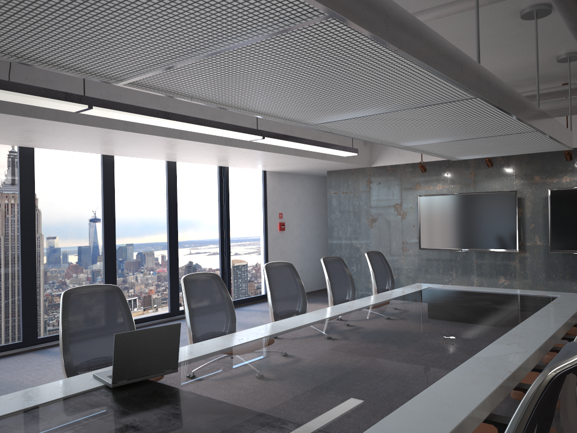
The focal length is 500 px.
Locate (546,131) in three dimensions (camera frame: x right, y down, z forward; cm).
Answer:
(233, -76, 451)

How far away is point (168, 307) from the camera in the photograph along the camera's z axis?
26.4 ft

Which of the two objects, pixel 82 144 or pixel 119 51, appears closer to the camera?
pixel 119 51

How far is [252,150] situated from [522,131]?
11.8ft

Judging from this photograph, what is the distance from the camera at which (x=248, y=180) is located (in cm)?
952

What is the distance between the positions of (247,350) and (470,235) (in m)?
5.94

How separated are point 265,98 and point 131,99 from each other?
110 inches

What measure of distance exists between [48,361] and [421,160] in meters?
6.50

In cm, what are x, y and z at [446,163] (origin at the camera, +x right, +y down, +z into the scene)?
(269, -90, 851)

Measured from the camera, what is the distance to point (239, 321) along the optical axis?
310 inches

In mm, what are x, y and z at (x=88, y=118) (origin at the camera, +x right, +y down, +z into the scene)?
(-1969, -964, 4925)

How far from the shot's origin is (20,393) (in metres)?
2.45

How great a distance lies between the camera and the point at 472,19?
452 cm

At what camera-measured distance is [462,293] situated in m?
5.34

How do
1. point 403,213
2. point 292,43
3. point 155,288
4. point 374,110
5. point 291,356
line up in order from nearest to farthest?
point 292,43, point 291,356, point 374,110, point 155,288, point 403,213

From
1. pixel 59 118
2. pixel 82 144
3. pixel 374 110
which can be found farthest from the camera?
pixel 82 144

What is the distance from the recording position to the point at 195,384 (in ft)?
8.31

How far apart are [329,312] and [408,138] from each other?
178cm

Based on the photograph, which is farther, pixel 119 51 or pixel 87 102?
pixel 87 102

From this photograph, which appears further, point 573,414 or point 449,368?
point 449,368

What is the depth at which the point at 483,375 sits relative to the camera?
2570 millimetres

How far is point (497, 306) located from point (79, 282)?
5.32 m

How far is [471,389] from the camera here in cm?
236
